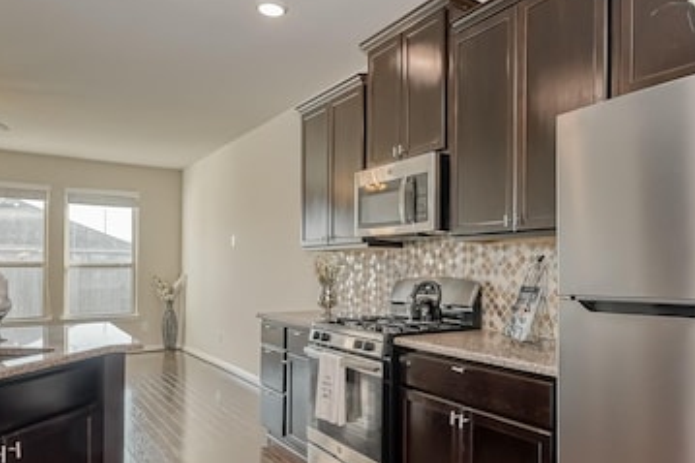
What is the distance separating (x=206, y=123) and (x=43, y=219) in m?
3.35

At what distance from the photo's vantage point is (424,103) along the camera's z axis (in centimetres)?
308

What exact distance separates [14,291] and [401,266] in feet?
19.4

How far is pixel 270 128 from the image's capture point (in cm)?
583

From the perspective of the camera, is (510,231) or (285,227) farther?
(285,227)

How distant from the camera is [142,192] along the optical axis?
28.0 ft

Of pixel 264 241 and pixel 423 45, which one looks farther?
pixel 264 241

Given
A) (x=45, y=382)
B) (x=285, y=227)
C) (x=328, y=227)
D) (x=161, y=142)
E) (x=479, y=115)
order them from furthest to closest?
(x=161, y=142) → (x=285, y=227) → (x=328, y=227) → (x=479, y=115) → (x=45, y=382)

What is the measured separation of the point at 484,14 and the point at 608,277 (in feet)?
5.37

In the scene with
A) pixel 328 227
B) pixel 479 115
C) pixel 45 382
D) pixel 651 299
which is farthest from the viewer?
pixel 328 227

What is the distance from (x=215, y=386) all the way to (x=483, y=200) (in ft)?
13.8

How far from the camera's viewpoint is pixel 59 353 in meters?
2.24

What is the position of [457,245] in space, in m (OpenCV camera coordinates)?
(0.68, 0.09, 3.35)

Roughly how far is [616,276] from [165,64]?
3.58 metres

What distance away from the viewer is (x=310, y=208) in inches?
173

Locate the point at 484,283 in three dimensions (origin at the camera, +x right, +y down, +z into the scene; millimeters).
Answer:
(785, 299, 3083)

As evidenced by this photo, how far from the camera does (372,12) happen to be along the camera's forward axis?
3182mm

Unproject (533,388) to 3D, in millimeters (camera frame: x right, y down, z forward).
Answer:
(684, 575, 1960)

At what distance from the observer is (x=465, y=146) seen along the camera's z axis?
2.76m

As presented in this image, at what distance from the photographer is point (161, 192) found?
28.6 feet

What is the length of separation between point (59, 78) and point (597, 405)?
4.55 meters

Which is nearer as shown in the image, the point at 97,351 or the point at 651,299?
the point at 651,299

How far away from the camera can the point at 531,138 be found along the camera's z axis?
94.1 inches
